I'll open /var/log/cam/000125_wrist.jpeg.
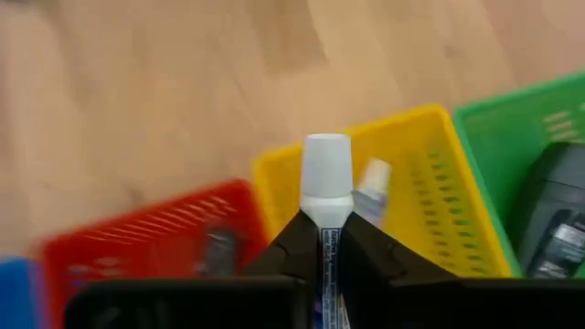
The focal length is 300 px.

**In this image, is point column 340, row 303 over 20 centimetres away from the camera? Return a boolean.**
False

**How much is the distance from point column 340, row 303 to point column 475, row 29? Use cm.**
27.7

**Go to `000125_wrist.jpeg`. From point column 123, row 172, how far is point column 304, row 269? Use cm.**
21.2

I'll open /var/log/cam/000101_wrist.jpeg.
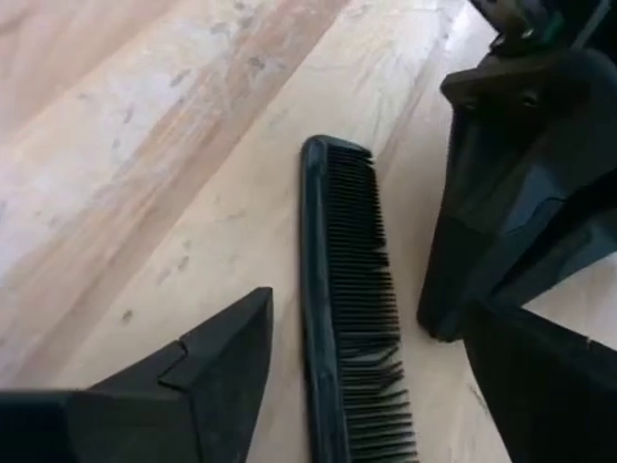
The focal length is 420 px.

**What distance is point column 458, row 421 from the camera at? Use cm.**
11.7

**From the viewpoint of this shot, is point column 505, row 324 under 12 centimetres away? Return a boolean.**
True

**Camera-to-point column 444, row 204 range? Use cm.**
11.7

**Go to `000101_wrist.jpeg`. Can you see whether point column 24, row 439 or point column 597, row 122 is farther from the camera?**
point column 597, row 122

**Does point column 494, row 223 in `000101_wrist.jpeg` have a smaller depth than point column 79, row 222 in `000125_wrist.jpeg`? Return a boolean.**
True

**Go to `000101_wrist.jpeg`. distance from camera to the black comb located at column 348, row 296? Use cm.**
11.7

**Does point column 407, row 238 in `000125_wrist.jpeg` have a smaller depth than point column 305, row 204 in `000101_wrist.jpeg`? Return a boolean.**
False

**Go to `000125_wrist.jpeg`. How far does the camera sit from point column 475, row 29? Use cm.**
25.8

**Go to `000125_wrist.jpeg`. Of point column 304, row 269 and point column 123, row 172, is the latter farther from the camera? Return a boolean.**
True

